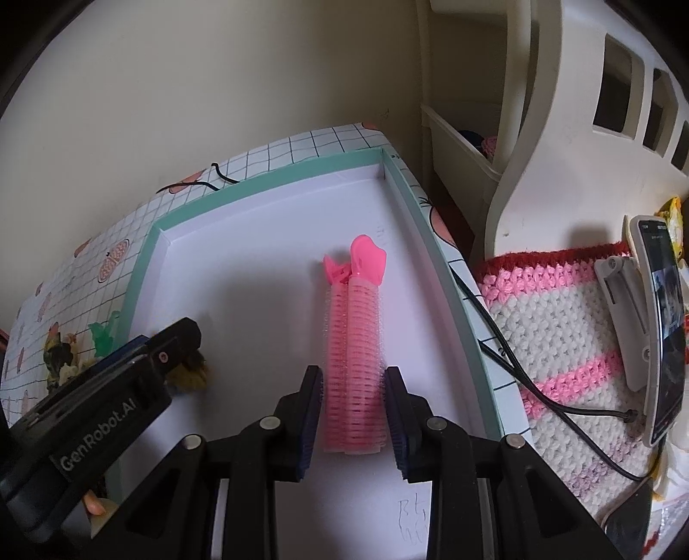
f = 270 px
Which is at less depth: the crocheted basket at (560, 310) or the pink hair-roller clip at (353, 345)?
pink hair-roller clip
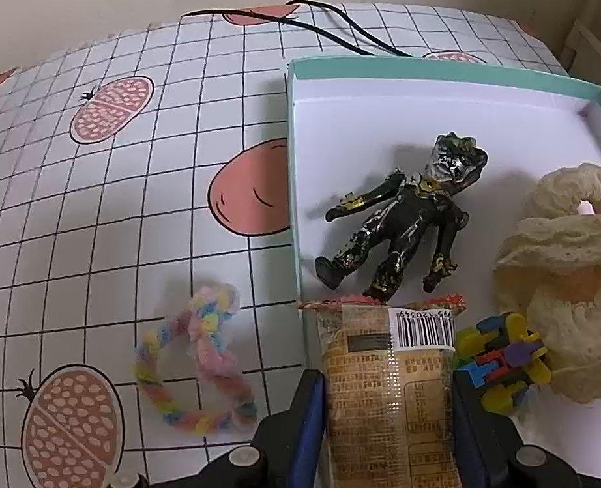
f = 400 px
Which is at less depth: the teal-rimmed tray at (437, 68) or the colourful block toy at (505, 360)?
colourful block toy
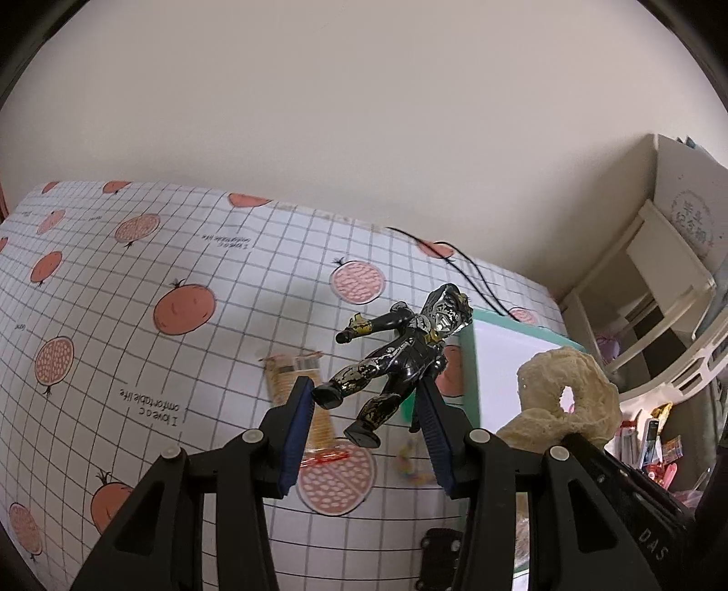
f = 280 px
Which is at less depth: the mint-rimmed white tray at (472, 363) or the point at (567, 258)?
mint-rimmed white tray at (472, 363)
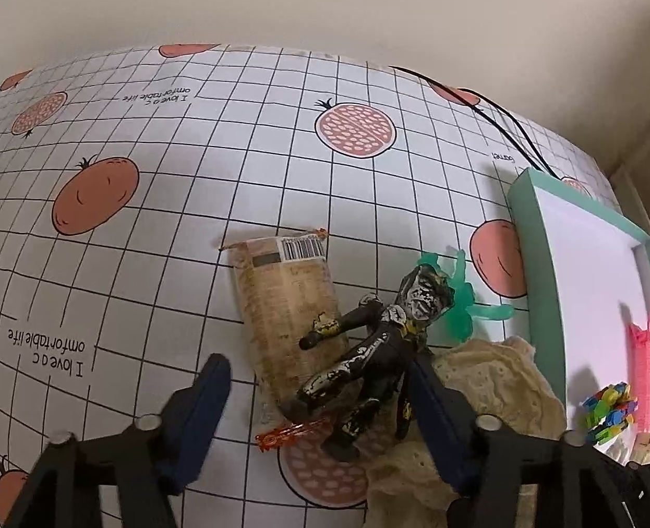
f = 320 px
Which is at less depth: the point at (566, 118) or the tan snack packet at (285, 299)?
tan snack packet at (285, 299)
